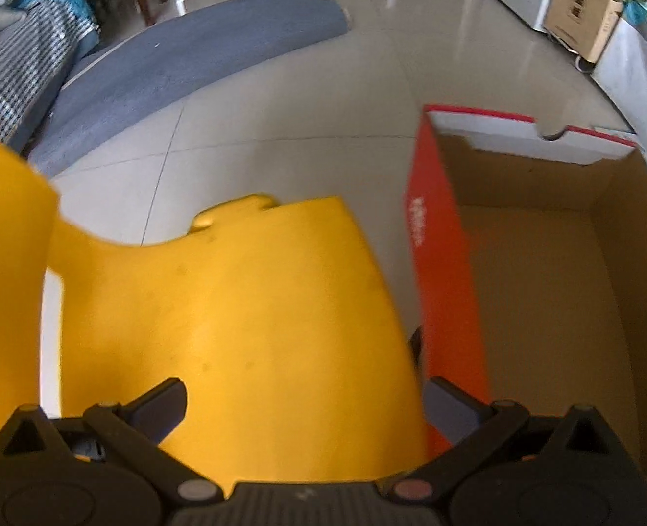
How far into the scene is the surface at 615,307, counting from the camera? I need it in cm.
33.4 cm
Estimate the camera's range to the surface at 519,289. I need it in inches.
13.6 in
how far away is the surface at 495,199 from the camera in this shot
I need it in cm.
41.7 cm
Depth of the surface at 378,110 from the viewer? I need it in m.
0.931 m
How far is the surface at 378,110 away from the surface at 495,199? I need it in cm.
61.8 cm
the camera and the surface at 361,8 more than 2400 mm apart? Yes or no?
no
